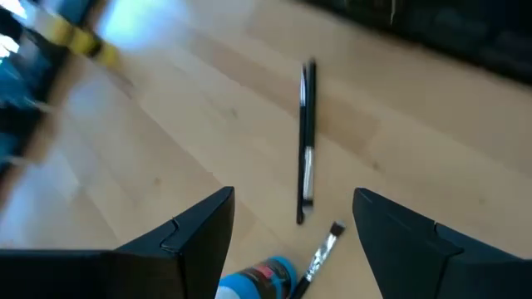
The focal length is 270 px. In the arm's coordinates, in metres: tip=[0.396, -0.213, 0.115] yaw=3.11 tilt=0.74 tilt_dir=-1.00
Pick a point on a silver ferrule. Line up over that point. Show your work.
Silver ferrule: pixel (322, 253)
Going straight down, the gripper lands at: (350, 207)
Offset right in the picture ≈ -0.025 m
Offset up in the picture ≈ -0.035 m
Picture right, in the arm's axes = (cos(yaw), sin(yaw)) = (cos(3.11), sin(3.11)) = (-1.000, 0.032)
Picture up, in the arm's axes = (-sin(yaw), cos(yaw)) = (-0.032, -1.000)
Move = offset right × picture right + offset up × picture up = -0.025 × (-1.000, 0.032) + (-0.035) × (-0.032, -1.000) = (0.026, 0.034) m
Target = tip + move = (0.396, -0.213) + (0.026, 0.034) = (0.422, -0.179) m
Length of the move = √(0.026² + 0.034²) = 0.043 m
Lined up before moving (within 0.02 m)? 0.043 ≥ 0.02, so no
